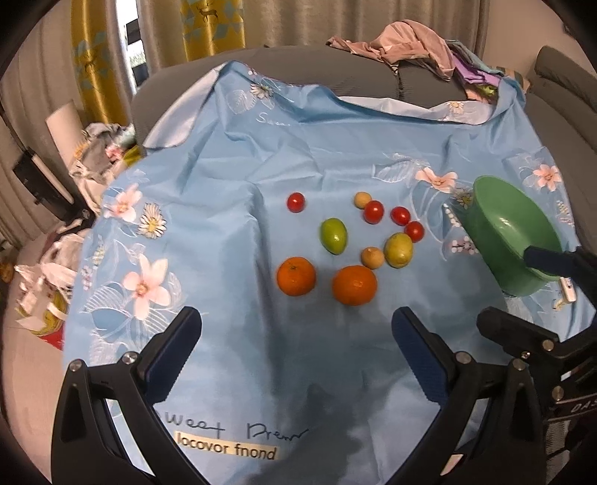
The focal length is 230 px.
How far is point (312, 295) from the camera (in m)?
0.247
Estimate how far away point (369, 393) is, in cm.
16.9
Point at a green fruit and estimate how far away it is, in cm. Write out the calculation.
Position in the image: (332, 231)
Edge pixels: (333, 218), (333, 254)
Size in the image = 254 - 218 = 36 px
Actual size: about 4.4 cm
Depth = focal length * actual size / size in the image = 230 * 4.4 / 36 = 28.1 cm
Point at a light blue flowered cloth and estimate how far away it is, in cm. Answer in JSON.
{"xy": [303, 389], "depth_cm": 17.8}
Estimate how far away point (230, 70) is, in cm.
41.9
